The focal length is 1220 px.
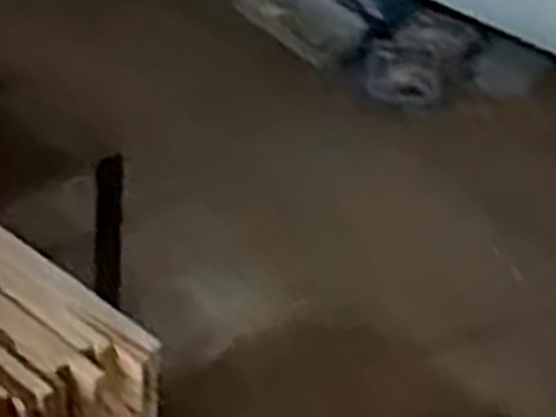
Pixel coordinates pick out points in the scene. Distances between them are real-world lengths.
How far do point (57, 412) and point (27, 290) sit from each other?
0.152m

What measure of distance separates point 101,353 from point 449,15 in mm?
1784

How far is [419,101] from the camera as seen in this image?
274.7 centimetres

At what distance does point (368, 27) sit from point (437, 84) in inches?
7.95

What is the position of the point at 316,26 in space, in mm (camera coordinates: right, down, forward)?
(85, -410, 2793)

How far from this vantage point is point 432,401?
227.6 centimetres

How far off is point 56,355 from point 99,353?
58 millimetres

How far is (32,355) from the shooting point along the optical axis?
1271 millimetres

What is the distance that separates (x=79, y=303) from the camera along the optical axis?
1.320 m

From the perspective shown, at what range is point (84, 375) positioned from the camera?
4.159 ft

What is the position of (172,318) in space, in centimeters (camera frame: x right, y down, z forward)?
(-18.7, 19.4, 213.7)

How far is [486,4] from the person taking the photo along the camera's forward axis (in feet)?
9.447

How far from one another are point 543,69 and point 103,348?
176.5 cm

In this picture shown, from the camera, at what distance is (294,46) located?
2.804m

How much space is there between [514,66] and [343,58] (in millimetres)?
405

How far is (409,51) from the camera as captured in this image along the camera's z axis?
9.215ft

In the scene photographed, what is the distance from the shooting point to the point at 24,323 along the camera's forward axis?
1307 mm

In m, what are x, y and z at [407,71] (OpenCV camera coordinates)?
(0.289, -0.307, 2.797)
